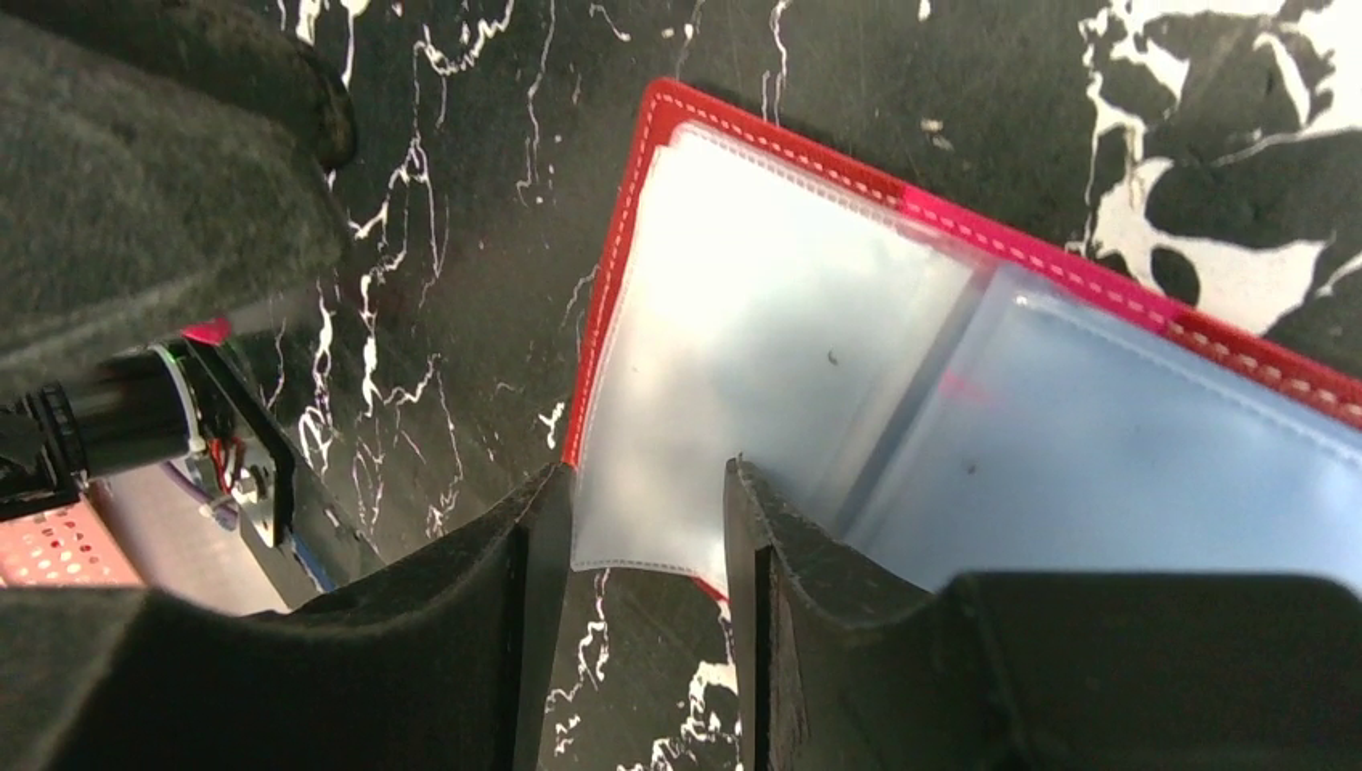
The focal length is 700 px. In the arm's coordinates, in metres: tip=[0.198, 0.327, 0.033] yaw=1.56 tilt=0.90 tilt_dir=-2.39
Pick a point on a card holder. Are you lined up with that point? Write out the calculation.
Card holder: at (1099, 456)
Going straight down, the gripper lands at: (678, 461)
Error right in the picture: about 0.082 m
Error up in the picture: about 0.022 m
Picture right, in the arm's axes = (cos(yaw), sin(yaw)) = (cos(1.56), sin(1.56)) = (0.011, 1.000)
Picture up, in the arm's axes = (-sin(yaw), cos(yaw)) = (-1.000, 0.011)
Move = error right * picture right + error up * picture up = 0.082 * (0.011, 1.000) + 0.022 * (-1.000, 0.011) = (-0.021, 0.082) m
Target = tip + move = (0.198, 0.327) + (-0.021, 0.082) = (0.177, 0.409) m
Length of the move = sqrt((-0.021)^2 + 0.082^2) = 0.085 m
Lined up (within 0.02 m)? 0.085 >= 0.02, so no
